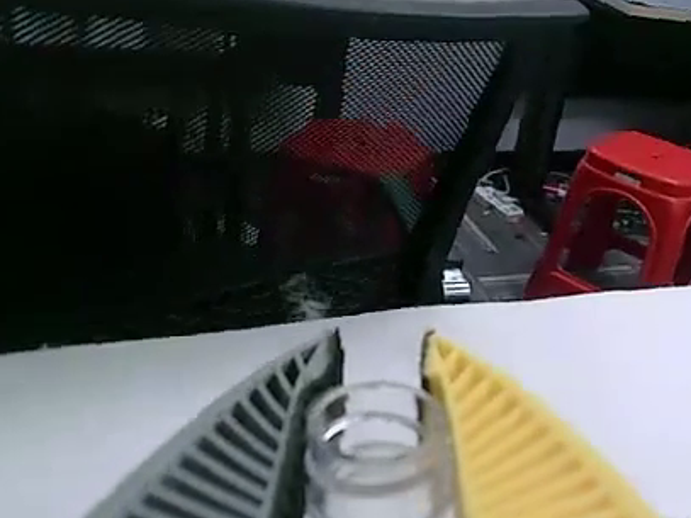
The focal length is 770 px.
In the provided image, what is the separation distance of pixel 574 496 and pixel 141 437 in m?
0.290

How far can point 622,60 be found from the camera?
192.3 cm

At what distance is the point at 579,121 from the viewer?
6.576ft

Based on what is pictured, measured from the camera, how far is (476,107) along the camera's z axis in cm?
53.6

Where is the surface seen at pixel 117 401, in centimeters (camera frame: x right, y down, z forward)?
(-10.3, 6.4, 36.7)

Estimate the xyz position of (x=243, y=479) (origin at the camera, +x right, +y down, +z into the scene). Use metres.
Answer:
(-0.012, 0.026, 0.095)

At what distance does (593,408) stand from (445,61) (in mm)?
242

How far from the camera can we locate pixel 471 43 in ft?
1.644

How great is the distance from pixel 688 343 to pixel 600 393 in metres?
0.088

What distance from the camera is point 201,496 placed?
0.092 m

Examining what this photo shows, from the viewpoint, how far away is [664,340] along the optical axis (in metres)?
0.462

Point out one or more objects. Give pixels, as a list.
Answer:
- black mesh chair [211,133]
- clear bottle [376,454]
- red stool [635,211]

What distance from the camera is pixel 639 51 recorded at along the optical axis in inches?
75.58

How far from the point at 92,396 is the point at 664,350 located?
12.48 inches

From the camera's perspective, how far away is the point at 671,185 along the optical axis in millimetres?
1370
